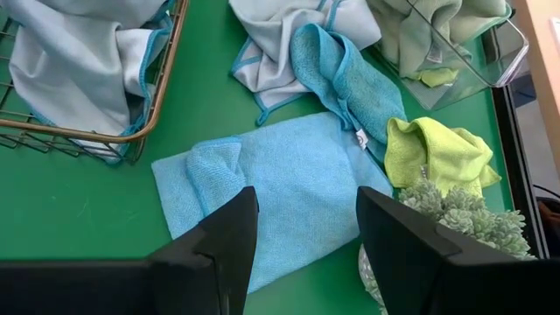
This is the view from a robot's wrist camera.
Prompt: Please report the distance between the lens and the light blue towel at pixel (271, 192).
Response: 29.6 cm

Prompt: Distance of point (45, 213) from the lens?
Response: 25.5 cm

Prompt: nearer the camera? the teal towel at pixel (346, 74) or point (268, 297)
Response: point (268, 297)

